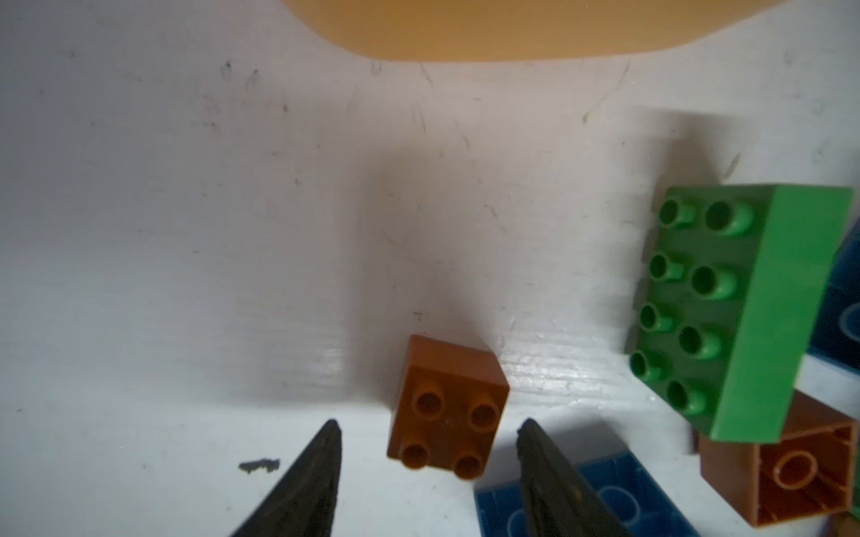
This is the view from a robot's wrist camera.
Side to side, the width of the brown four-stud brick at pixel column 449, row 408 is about 3.0 cm.
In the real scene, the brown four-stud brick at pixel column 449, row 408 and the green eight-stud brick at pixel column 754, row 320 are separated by 8.2 cm, point to point.
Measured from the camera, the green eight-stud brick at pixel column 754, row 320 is 7.6 cm away.
